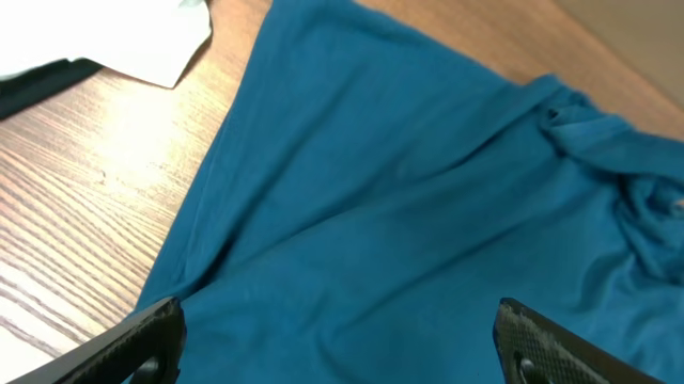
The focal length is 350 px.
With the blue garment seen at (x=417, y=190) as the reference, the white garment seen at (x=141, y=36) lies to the left in the picture.
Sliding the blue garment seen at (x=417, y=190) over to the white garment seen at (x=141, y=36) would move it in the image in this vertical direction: up.
